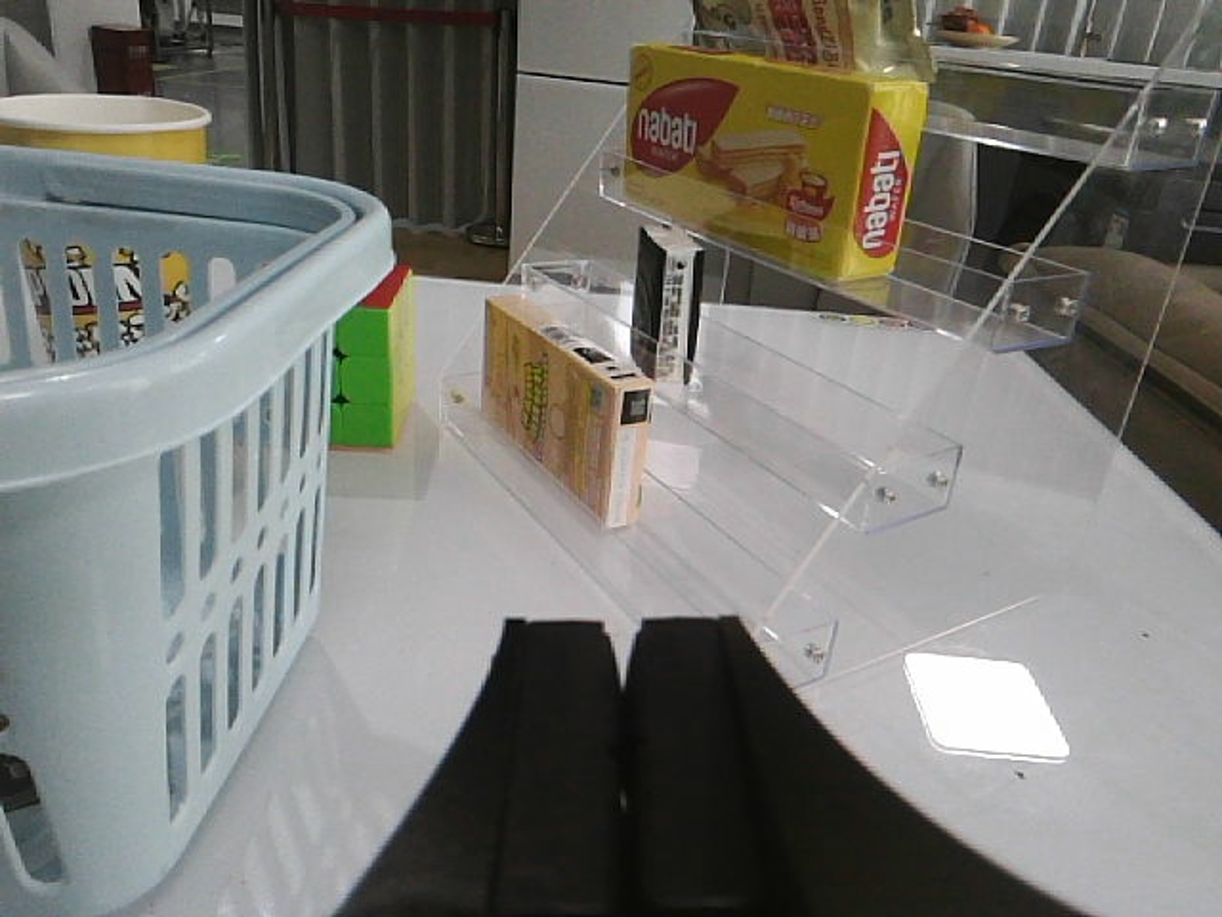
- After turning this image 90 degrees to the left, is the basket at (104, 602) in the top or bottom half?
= bottom
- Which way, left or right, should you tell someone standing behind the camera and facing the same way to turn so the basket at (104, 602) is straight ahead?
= left
